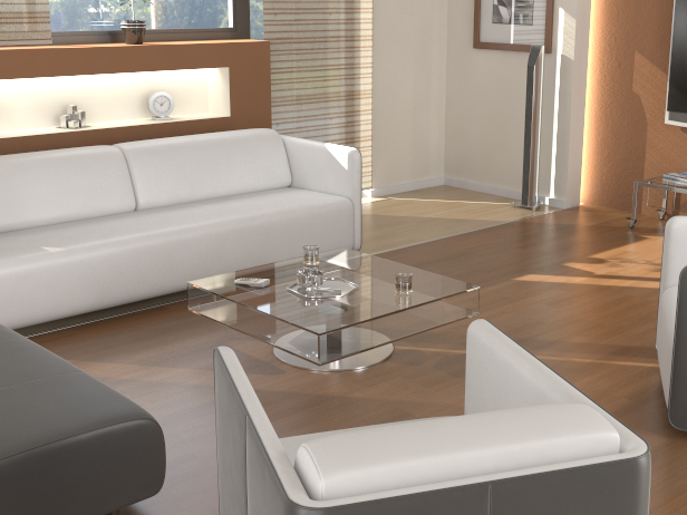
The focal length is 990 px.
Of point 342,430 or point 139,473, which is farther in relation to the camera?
point 139,473

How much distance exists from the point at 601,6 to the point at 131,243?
3937 mm

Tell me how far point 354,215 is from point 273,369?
1.73 meters

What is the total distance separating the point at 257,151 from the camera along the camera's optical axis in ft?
19.3

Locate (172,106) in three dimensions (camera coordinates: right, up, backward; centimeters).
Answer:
(-107, 95, -625)

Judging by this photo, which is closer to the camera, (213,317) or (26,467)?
(26,467)

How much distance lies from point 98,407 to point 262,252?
7.80ft

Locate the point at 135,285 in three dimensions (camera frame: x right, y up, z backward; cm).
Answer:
(-99, -14, -482)

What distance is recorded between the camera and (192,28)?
6507mm

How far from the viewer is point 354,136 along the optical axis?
23.8 ft

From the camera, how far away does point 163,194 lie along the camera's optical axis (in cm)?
548

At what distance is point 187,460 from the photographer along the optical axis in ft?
11.1

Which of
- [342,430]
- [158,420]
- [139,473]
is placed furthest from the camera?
[158,420]

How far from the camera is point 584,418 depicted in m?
2.00

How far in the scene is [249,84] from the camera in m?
6.47

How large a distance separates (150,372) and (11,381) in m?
1.02

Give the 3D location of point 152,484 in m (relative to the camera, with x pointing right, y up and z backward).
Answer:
(-0.57, -0.68, -3.01)

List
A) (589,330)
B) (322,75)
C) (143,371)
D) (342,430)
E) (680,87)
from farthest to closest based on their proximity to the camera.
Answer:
(322,75)
(680,87)
(589,330)
(143,371)
(342,430)

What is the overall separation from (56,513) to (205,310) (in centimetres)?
162

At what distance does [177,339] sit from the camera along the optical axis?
452cm

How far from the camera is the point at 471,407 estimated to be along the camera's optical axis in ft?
9.06

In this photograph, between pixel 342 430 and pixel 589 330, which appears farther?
pixel 589 330

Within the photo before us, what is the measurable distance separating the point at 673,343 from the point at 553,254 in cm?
247
